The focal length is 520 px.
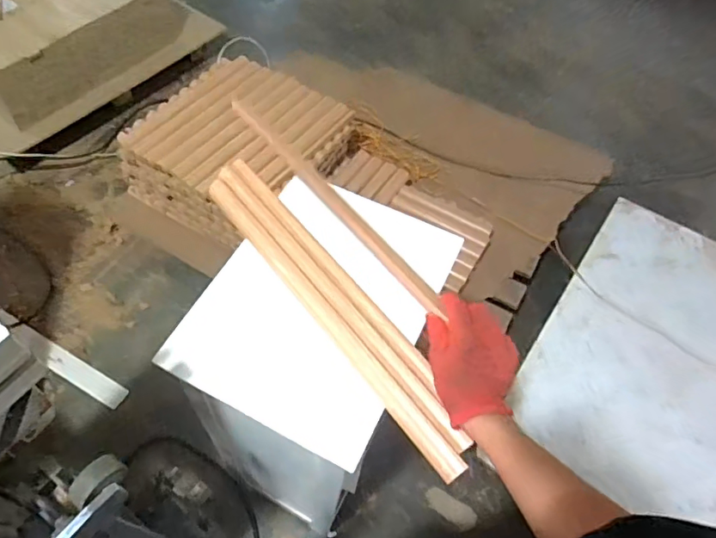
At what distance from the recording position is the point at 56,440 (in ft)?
4.57

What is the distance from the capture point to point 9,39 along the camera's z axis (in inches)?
67.28

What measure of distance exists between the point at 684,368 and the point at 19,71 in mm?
2256

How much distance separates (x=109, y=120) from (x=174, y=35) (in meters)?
0.45

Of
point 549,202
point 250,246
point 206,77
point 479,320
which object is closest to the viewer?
point 479,320

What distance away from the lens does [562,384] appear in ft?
4.68

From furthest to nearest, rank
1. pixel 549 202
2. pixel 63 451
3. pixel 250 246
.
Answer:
pixel 549 202, pixel 63 451, pixel 250 246

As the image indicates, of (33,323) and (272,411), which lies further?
(33,323)

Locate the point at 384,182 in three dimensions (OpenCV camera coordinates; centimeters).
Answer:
(8.3, -28.6, 173.3)

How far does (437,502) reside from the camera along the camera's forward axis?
1398 millimetres

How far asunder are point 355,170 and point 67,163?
1.13 metres

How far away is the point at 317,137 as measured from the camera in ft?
5.15

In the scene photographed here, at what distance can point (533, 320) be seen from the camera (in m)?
1.73

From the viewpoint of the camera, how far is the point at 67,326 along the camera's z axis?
1546 millimetres

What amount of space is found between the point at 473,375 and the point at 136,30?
200.4 cm

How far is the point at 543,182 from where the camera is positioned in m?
1.99

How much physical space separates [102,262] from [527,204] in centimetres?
152.5

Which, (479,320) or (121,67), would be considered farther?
(121,67)

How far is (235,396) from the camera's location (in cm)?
65.2

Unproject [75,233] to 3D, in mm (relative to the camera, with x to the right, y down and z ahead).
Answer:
(-994, -123, 1738)

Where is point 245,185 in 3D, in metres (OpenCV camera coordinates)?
(-0.180, -0.131, 0.805)

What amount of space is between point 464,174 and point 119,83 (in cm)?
142.2

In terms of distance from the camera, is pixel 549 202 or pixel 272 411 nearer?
pixel 272 411
